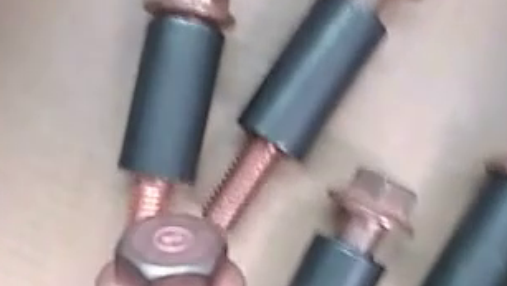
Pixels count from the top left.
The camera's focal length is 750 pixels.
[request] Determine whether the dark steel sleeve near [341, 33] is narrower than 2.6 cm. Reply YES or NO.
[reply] YES
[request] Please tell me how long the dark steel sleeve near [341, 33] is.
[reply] About 3.3 cm, I think.
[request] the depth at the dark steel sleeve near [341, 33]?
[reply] Looks like 15.6 cm.
